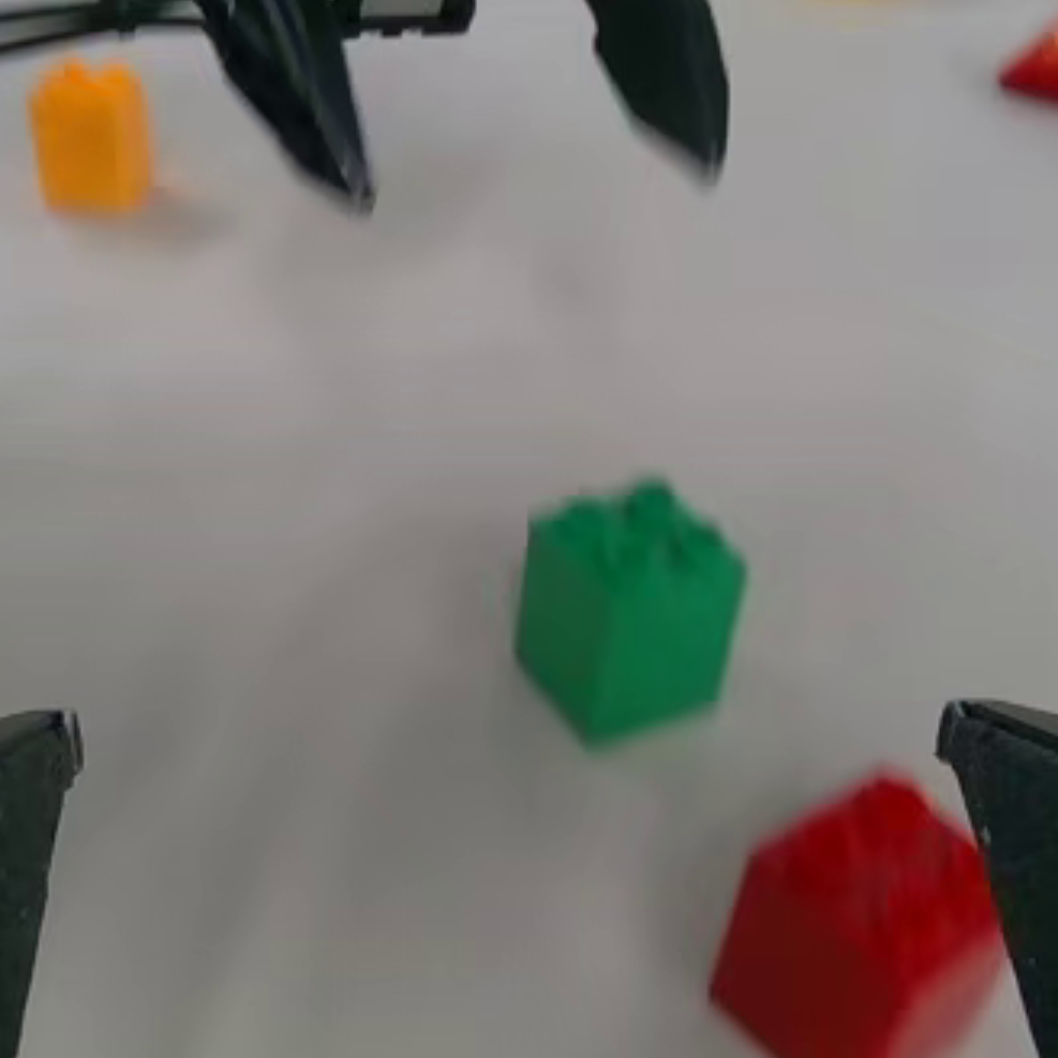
width of the orange-yellow cube at column 88, row 133, in centimetres?
3.9 cm
